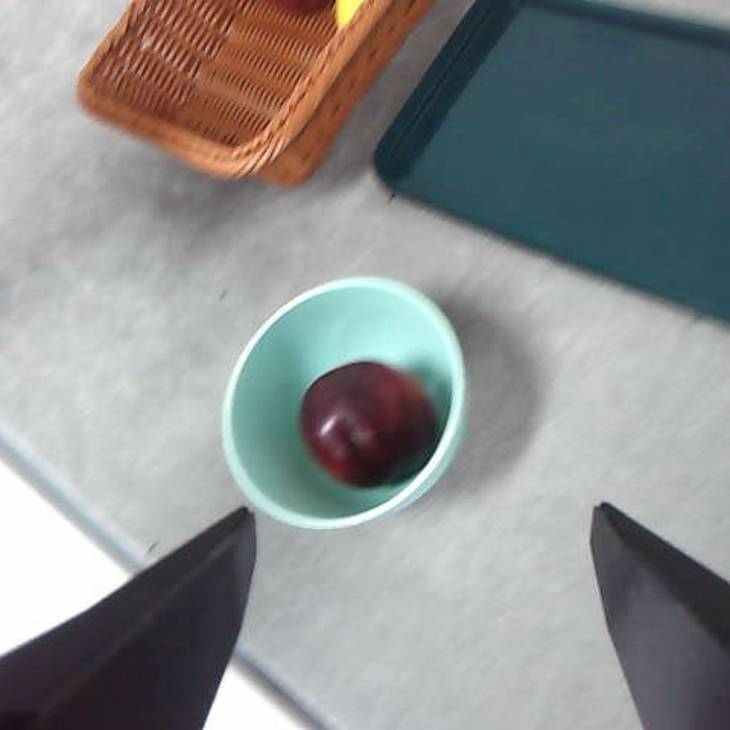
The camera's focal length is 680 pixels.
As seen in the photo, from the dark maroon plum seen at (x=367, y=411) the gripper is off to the right.
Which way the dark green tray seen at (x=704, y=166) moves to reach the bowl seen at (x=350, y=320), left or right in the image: left.
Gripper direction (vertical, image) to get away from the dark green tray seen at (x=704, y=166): down.
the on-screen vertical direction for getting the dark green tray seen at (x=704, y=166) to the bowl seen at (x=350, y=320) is down
